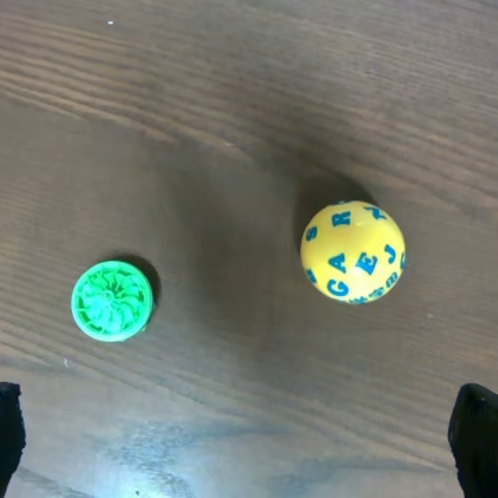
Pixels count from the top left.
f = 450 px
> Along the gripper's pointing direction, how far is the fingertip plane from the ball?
Approximately 0.164 metres
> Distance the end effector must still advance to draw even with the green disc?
Approximately 0.174 metres
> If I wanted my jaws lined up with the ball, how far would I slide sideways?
0.071 metres to the right
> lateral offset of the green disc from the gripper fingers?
0.075 metres to the left
